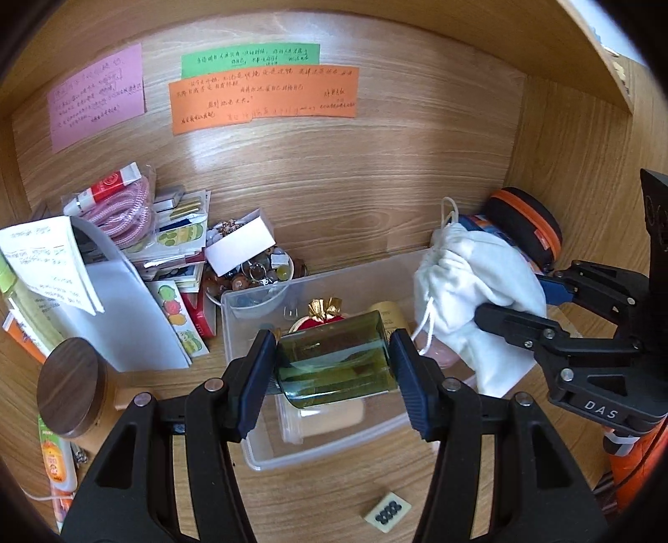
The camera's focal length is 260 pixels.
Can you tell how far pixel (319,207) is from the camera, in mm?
330
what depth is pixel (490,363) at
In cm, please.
11.7
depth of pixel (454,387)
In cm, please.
7.3
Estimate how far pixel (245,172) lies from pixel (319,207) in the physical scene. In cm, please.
10.7
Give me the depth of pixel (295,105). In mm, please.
237
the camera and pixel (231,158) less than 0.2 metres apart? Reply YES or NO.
NO
